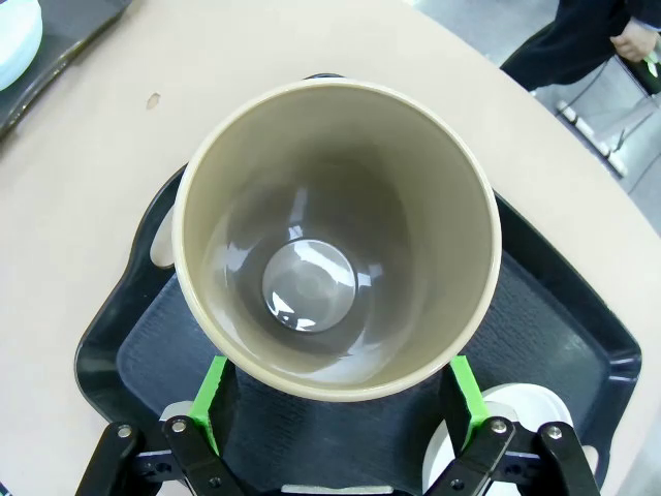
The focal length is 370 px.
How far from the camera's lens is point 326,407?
238 millimetres

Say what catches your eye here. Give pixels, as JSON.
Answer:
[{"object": "cup", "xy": [336, 249]}, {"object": "white bowl", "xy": [522, 408]}]

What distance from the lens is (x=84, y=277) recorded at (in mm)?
231

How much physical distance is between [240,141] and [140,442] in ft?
0.291

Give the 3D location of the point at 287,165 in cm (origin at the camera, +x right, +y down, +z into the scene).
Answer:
(-1.6, -3.0, 12.2)

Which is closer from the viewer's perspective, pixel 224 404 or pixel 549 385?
pixel 224 404

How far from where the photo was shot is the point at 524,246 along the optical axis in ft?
0.863

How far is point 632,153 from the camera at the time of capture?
1.479 metres

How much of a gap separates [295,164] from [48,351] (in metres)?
0.246

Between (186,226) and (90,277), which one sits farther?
(90,277)

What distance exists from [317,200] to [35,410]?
27.4cm

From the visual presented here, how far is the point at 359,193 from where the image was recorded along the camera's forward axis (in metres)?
0.137

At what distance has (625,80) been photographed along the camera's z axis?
5.119 feet

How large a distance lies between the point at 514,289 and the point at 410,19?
0.266 metres

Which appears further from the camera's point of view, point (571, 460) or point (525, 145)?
point (525, 145)

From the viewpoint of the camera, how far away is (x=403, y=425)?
0.795 ft

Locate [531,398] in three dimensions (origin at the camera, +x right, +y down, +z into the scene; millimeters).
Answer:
(124, 90, 203)

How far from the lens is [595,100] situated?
1.471 metres
